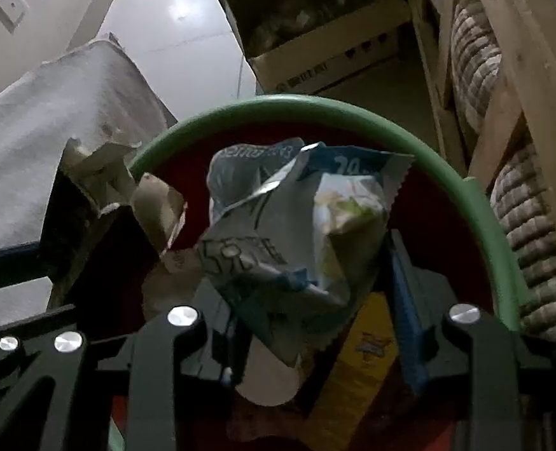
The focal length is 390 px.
Can you estimate how far the surface at [474, 352] is from the surface at [542, 106]?
131 mm

Can you estimate how far the surface at [468, 105] is from the surface at [535, 183]?
118 mm

Can you estimate how far the surface at [446, 57] is from the surface at [222, 95]?
601 mm

Which would the camera see as farther away: the surface at [542, 106] or the surface at [535, 183]?
The more distant is the surface at [535, 183].

Estimate the camera's range to the surface at [474, 352].
69 mm or so.

Report the depth value at the surface at [446, 57].
Maybe 372 mm.

By how much does the camera's distance to the surface at [289, 0] exceed its distance to the surface at [468, 105]?
376 mm more distance.

Estimate depth: the surface at [222, 95].
That's 869 mm.

